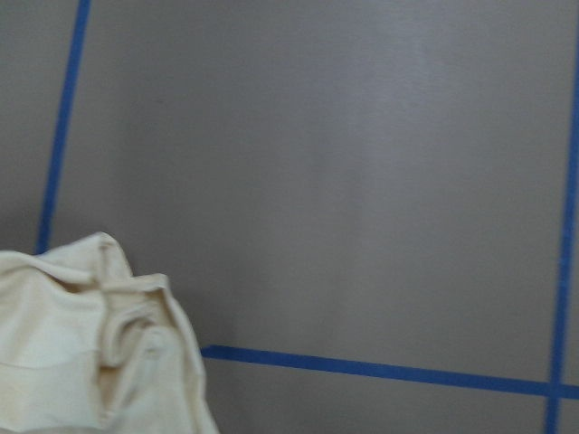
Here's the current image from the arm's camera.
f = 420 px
Q: How far away from the viewer does the spot at pixel [178, 303] sit? Reply in plain English.
A: 12.5 inches, roughly.
Q: Does the spot at pixel [193, 187] lie beyond 5.4 inches of the camera?
A: yes
Q: How far are the spot at pixel [71, 409] and the spot at pixel [507, 389] from each other? Reply in plain English.
A: 12.4 inches
Q: The spot at pixel [118, 376] to the spot at pixel [178, 303], how far? Reply in plain English.
A: Around 2.6 inches, point to point.
